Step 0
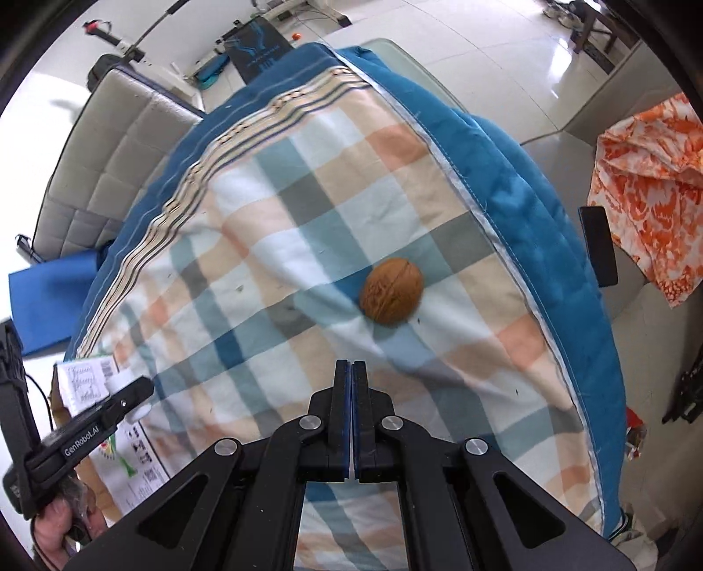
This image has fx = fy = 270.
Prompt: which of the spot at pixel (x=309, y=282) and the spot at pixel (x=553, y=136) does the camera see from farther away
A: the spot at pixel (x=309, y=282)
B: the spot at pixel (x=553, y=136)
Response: B

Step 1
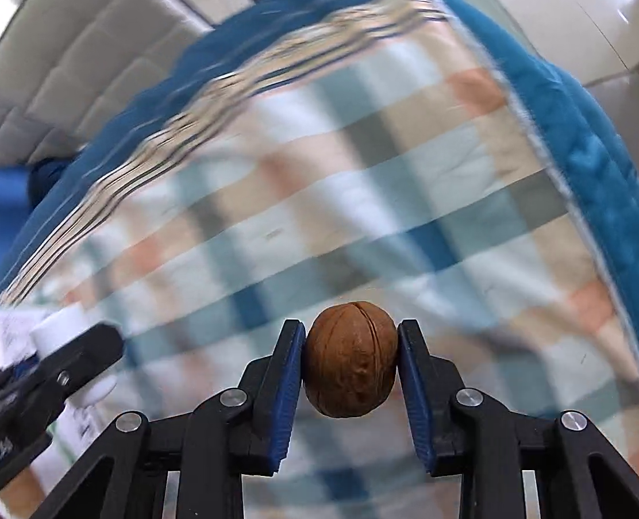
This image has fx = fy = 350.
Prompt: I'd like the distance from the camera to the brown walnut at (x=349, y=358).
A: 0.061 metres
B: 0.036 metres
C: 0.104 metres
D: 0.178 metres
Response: C

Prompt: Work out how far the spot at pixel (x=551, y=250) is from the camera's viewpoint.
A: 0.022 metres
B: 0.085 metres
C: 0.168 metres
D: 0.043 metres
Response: C

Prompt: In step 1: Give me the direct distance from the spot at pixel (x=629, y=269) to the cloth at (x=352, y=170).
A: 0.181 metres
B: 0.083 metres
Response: A

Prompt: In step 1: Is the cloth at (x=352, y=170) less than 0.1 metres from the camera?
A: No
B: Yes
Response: A

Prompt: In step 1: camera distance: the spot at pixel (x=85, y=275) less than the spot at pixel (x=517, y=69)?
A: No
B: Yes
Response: A

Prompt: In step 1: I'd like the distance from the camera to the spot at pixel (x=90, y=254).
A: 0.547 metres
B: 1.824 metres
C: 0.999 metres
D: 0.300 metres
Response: D

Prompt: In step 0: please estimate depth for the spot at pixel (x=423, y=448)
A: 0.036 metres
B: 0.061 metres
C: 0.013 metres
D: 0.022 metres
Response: B

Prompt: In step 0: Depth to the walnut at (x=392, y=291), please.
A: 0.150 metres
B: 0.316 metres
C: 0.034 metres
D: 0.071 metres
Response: A

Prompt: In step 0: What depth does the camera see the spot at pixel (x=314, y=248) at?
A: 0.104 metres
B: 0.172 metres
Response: B

